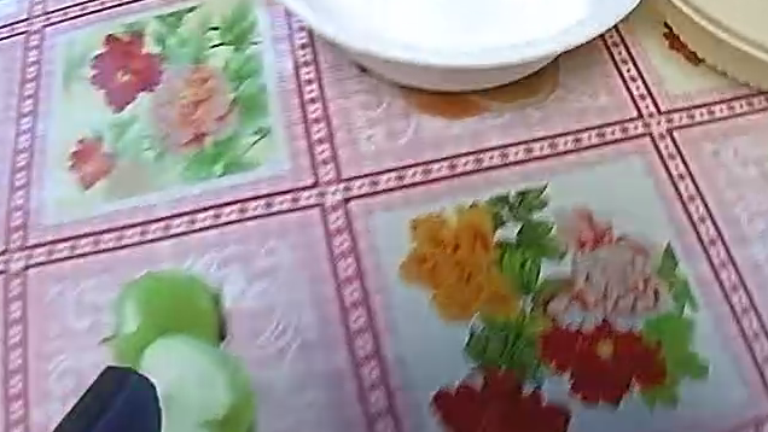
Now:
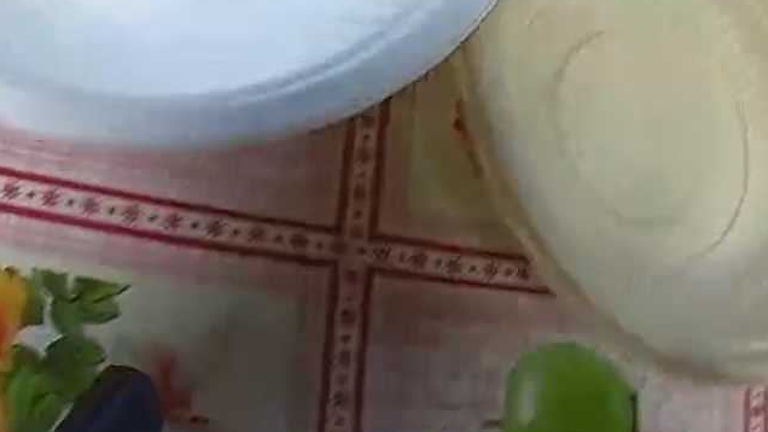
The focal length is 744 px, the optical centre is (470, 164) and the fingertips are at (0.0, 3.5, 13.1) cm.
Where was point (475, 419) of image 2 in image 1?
out of view
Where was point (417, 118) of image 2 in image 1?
[648, 51]
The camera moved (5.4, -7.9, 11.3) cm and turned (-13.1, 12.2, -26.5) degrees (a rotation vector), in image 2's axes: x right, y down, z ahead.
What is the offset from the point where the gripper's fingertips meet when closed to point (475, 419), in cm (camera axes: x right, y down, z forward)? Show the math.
Match in image 1: out of view, so can't triangulate
Estimated depth ≈ 17.0 cm
Right of the camera ≈ 0.1 cm
Down from the camera ≈ 6.1 cm
From the fingertips = (right, down, depth) − fingertips = (0.1, 6.1, 17.0) − (0.0, 3.5, 13.1) = (0.1, 2.6, 3.9) cm
Between the fingers? no
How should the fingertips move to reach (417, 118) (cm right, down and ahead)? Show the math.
Match in image 1: (648, 51)
Lens distortion: small
With the camera's turn undone = (648, 51) rotated by (13.1, -12.2, 26.5) degrees = (567, -60)
Parallax in y = -60 − 118 = -178 px
Pixels from centre = -60 − 164 = -224 px
Depth = (focal length × move down − pixels from centre × move ahead) ÷ parallax = (744 × (-7.9) − (-224) × 11.3) ÷ (-178) = (-5877.6 − (-2531.2)) ÷ (-178) = -3346.4 ÷ (-178) = 18.8 cm
Right of the camera = (x − centre x) × depth ÷ focal length = (417 − 470) × 18.8 ÷ 744 = -1.3 cm
Down from the camera = (y − centre y) × depth ÷ focal length = (118 − 164) × 18.8 ÷ 744 = -1.2 cm
From the fingertips = (right, down, depth) − fingertips = (-1.3, -1.2, 18.8) − (0.0, 3.5, 13.1) = (-1.3, -4.7, 5.7) cm
Between the fingers? no
